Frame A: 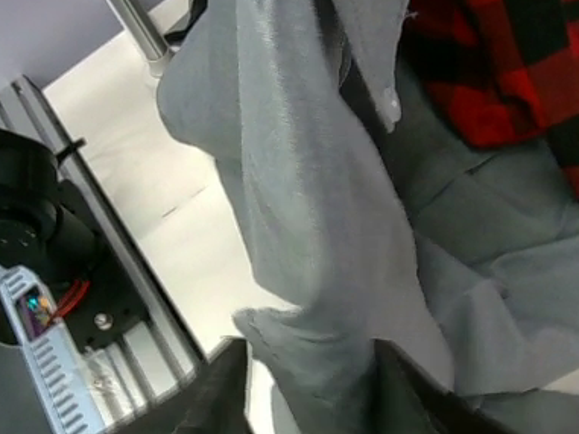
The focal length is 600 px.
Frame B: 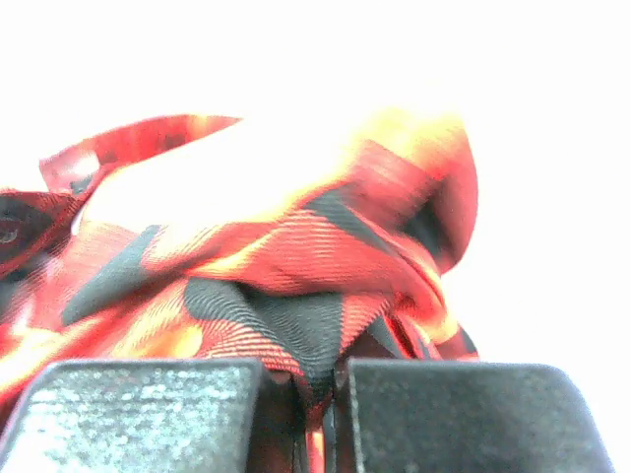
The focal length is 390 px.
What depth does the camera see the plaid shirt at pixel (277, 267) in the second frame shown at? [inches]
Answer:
3.8 inches.
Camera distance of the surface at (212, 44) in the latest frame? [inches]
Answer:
25.7 inches.
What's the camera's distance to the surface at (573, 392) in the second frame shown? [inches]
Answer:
1.3 inches.
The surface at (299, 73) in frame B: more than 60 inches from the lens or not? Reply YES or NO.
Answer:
NO.
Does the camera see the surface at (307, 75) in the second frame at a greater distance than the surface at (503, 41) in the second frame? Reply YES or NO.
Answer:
YES.
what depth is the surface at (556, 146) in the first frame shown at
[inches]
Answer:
14.5 inches.
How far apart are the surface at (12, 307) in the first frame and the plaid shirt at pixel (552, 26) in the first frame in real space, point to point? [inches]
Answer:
20.2 inches.
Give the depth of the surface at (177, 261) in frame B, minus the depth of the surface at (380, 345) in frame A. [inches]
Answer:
-1.3 inches.
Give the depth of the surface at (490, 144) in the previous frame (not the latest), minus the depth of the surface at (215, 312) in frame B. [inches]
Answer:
15.1 inches.
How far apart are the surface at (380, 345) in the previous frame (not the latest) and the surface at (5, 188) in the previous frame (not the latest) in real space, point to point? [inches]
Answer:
15.4 inches.
